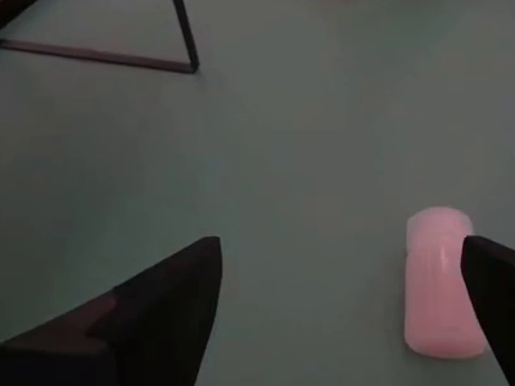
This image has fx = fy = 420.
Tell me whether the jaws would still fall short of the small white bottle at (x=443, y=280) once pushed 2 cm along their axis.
Yes.
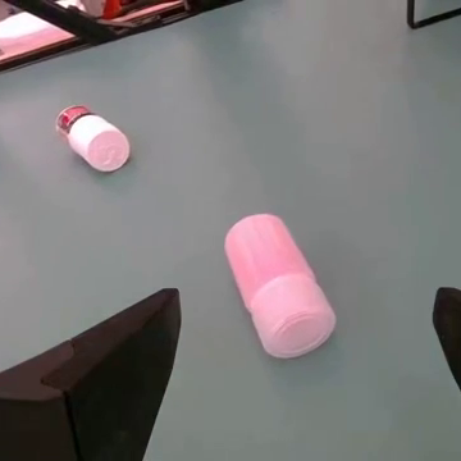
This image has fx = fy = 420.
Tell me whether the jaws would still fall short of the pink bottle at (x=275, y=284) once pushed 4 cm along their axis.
Yes.
